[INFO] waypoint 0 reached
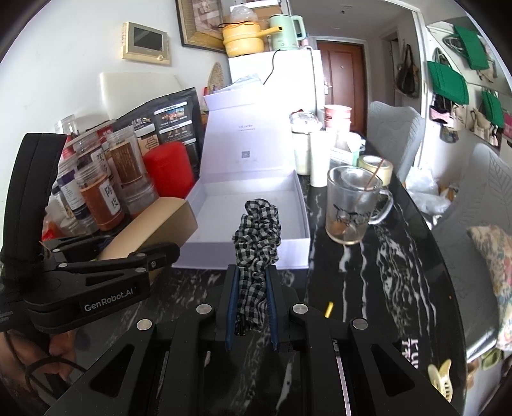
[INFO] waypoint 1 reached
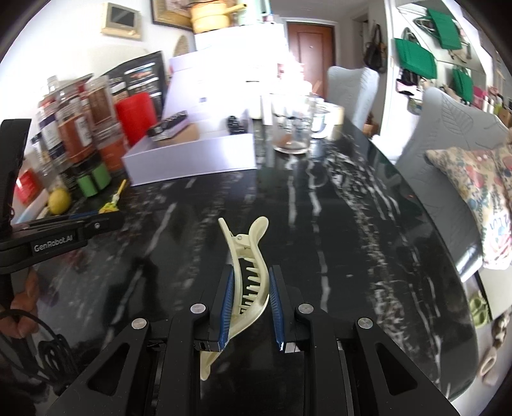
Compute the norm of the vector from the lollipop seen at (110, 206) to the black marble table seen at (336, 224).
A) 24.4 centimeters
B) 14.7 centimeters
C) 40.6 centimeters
A
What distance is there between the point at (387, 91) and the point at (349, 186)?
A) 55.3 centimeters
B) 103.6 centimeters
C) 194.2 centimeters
C
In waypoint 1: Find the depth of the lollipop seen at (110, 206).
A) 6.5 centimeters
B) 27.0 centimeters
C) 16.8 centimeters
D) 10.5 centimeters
C
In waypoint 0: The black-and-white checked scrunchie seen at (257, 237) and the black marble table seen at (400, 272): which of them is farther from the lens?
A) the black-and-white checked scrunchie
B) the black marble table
B
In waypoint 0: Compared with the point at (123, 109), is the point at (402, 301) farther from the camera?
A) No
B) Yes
A
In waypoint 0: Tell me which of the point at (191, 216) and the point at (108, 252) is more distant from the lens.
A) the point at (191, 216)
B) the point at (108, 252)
A
